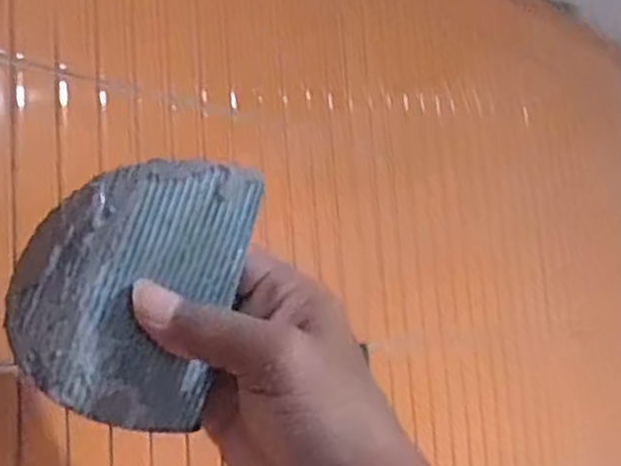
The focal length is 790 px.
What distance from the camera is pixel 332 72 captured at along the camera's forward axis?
1.950ft

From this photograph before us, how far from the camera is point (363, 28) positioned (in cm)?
64.1

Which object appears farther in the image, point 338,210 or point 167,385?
point 338,210

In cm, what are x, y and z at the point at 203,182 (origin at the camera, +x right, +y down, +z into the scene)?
(-4.1, -1.9, 30.5)

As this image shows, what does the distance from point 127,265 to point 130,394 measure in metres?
0.049

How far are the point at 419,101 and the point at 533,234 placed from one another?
56.5 centimetres

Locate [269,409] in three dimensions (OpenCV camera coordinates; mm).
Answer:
(-14, 63, 280)

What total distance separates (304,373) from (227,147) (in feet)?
0.824

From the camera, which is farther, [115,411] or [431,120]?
[431,120]

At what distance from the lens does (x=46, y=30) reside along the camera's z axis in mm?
675

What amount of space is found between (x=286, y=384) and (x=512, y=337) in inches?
35.62

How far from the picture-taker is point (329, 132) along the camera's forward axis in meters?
0.582

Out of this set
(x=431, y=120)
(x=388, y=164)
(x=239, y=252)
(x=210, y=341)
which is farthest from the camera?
(x=431, y=120)

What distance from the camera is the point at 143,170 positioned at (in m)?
0.297

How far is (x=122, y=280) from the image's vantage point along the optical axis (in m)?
0.294

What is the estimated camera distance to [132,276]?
0.968ft

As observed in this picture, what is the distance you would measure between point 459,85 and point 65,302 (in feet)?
1.803

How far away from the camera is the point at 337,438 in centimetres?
27.4

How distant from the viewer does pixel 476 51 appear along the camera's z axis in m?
0.789

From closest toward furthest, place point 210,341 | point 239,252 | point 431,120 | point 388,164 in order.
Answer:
point 210,341 < point 239,252 < point 388,164 < point 431,120

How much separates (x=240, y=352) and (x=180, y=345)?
26 millimetres

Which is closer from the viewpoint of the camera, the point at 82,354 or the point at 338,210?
the point at 82,354

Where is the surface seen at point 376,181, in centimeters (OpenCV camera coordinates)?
(5.2, -4.0, 62.3)
